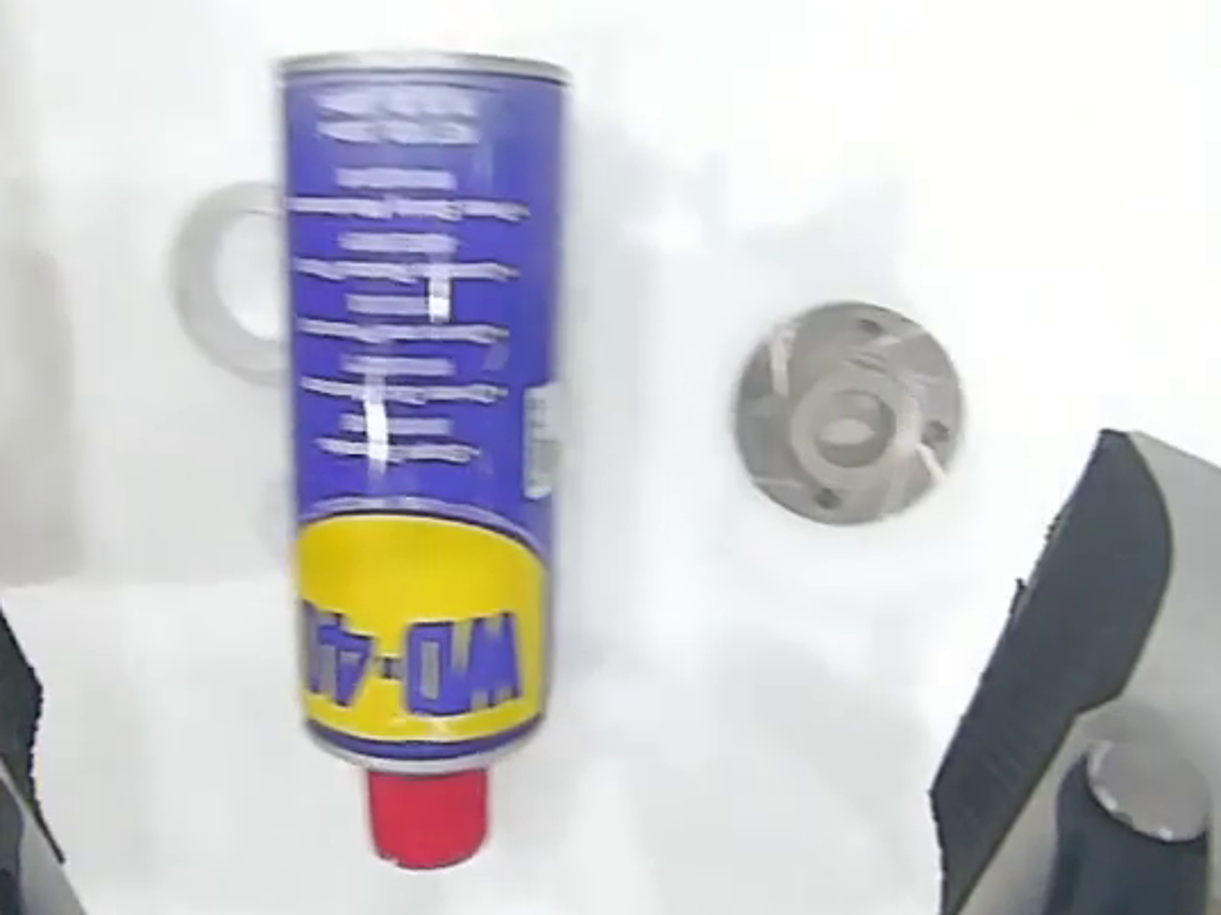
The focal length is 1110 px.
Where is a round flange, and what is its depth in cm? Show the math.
Location: (845, 412)
Opposite edges: (742, 367), (951, 462)
Span in pixels = √((951 − 742)² + (462 − 367)²) = 230 px
Real span ≈ 5.6 cm
Depth = focal length × real span ÷ span in pixels = 1110 × 5.6 ÷ 230 = 27.0 cm
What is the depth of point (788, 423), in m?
0.270
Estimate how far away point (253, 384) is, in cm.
30.8
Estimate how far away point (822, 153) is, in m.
0.272
